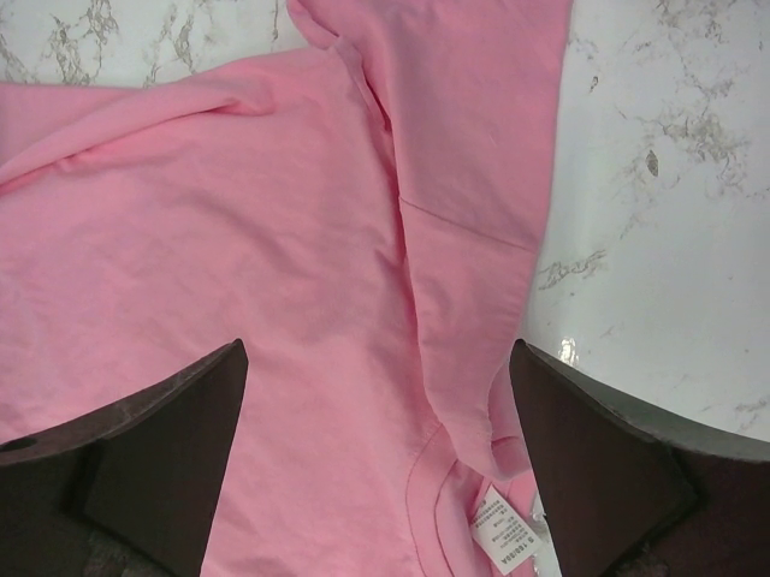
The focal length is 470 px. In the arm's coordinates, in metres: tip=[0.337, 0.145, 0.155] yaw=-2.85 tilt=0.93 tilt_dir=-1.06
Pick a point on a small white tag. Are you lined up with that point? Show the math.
Small white tag: at (501, 531)
Spot straight below the gripper: (439, 332)
Offset right in the image: about 0.033 m
Offset up in the image: about -0.117 m
Image right, in the arm's axes = (cos(yaw), sin(yaw)) = (cos(-2.85), sin(-2.85)) = (-0.958, -0.287)
Image up, in the arm's axes = (-sin(yaw), cos(yaw)) = (0.287, -0.958)
Move = offset right * image right + offset up * image up = 0.033 * (-0.958, -0.287) + (-0.117) * (0.287, -0.958) = (-0.065, 0.103) m
Goal = tip + move = (0.337, 0.145) + (-0.065, 0.103) = (0.272, 0.248) m
Length of the move = sqrt((-0.065)^2 + 0.103^2) = 0.122 m
Lined up (within 0.02 m)? 0.122 >= 0.02, so no
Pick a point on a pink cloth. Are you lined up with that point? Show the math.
Pink cloth: at (332, 203)
Spot straight below the gripper: (439, 332)
Offset right in the image: about -0.071 m
Offset up in the image: about 0.081 m
Image right, in the arm's axes = (cos(yaw), sin(yaw)) = (cos(-2.85), sin(-2.85)) = (-0.958, -0.287)
Image up, in the arm's axes = (-sin(yaw), cos(yaw)) = (0.287, -0.958)
Move = offset right * image right + offset up * image up = -0.071 * (-0.958, -0.287) + 0.081 * (0.287, -0.958) = (0.091, -0.057) m
Goal = tip + move = (0.337, 0.145) + (0.091, -0.057) = (0.428, 0.088) m
Length of the move = sqrt(0.091^2 + (-0.057)^2) = 0.107 m
Lined up (within 0.02 m)? 0.107 >= 0.02, so no
